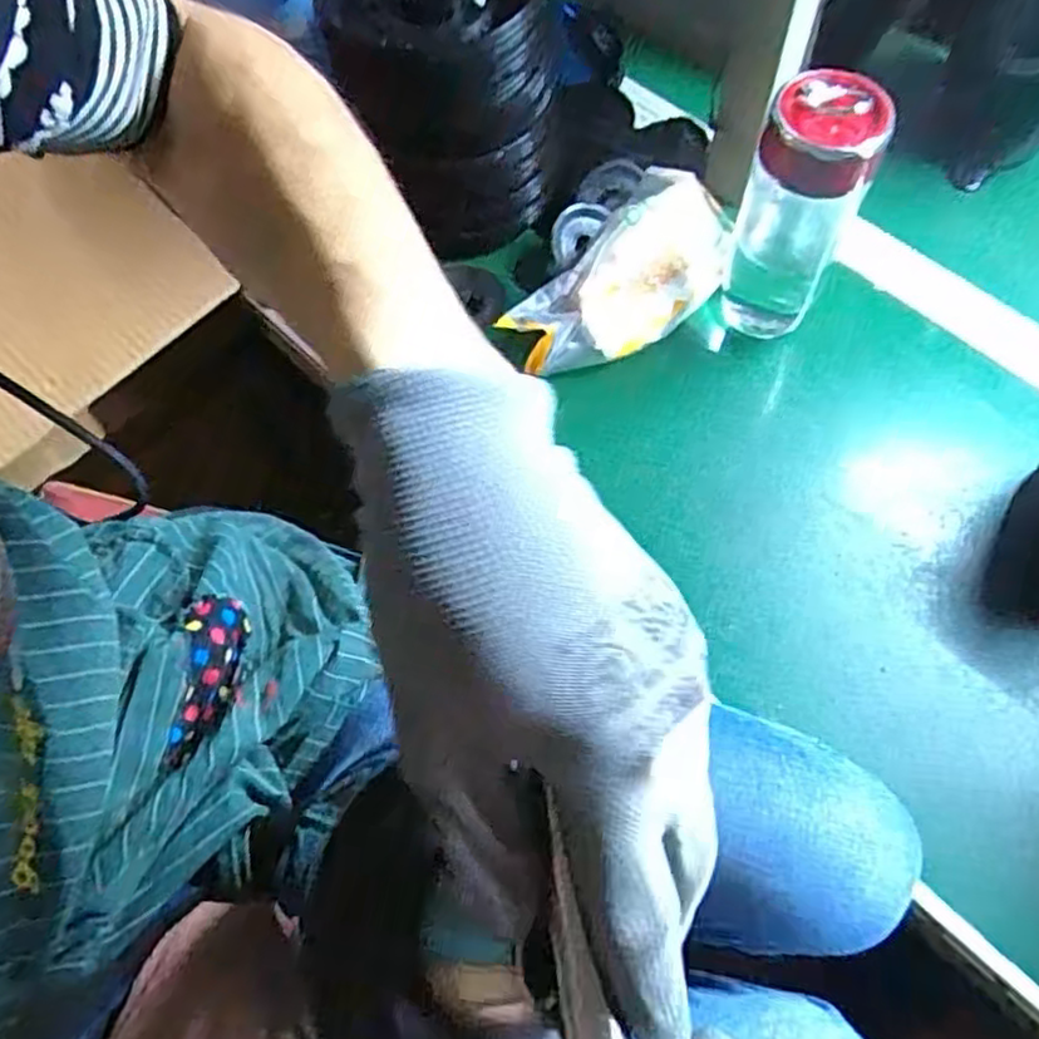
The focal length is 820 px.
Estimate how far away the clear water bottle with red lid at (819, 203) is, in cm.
53.0
